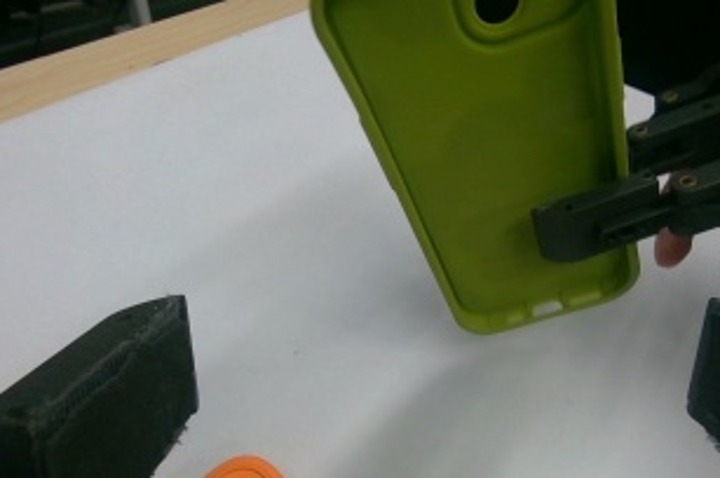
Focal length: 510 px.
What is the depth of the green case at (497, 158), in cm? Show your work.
True size ≈ 7.9 cm
Opposite edges: (384, 168), (625, 147)
Size in the image = sqrt((625 - 384)^2 + (168 - 147)^2) = 242 px
Depth = focal length * true size / size in the image = 510 * 7.9 / 242 = 16.6 cm
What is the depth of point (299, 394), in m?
0.218
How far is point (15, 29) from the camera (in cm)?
159.8
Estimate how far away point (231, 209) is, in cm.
28.3
